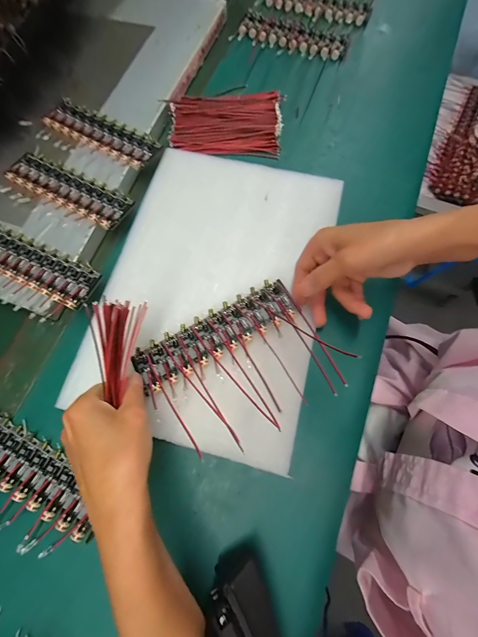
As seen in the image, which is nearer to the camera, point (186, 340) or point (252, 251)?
point (186, 340)

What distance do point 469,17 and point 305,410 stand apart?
3.541 feet

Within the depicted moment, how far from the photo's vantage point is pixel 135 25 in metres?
0.427

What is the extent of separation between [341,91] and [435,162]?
1.241 feet

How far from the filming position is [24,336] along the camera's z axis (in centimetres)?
29.9

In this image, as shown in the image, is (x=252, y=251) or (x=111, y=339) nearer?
(x=111, y=339)

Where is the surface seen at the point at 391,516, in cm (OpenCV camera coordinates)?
(11.4, 14.7, 21.4)

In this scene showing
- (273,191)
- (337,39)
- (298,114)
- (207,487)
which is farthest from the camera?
(337,39)

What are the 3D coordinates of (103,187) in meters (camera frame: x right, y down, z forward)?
(-0.154, -0.149, 0.326)

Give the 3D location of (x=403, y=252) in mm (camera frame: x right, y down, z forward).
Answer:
(125, -50, 219)

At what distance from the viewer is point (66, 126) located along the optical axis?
357mm

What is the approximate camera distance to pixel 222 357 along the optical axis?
0.873ft

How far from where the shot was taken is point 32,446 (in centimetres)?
26.2

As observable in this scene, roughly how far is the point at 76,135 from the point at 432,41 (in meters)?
0.525

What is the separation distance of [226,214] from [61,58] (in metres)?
0.392

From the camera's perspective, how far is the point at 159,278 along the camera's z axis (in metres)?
0.304

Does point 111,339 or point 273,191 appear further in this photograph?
point 273,191

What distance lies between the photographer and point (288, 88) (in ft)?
1.276

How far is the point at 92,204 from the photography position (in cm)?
31.8

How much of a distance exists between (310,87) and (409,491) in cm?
47.1

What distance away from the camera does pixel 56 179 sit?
0.332 metres

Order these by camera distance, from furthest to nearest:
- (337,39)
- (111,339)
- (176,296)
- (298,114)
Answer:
1. (337,39)
2. (298,114)
3. (176,296)
4. (111,339)

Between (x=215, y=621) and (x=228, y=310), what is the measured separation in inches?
8.86
